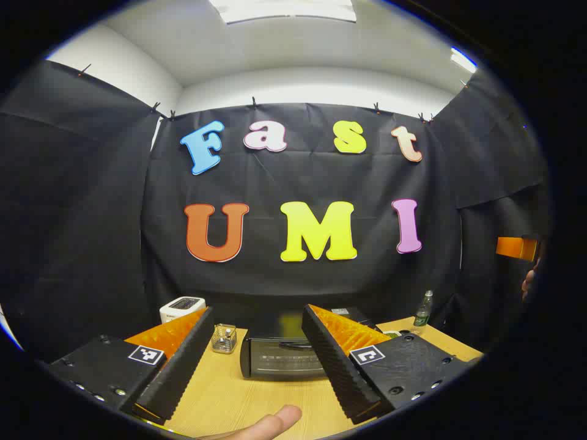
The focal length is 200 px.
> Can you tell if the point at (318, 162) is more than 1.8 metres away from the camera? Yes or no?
no
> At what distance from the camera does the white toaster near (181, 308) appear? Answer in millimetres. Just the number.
474
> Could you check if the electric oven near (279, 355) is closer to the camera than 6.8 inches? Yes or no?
no
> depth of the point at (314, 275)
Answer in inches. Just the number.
29.4
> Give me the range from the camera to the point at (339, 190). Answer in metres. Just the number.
0.845
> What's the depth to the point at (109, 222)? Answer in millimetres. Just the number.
516
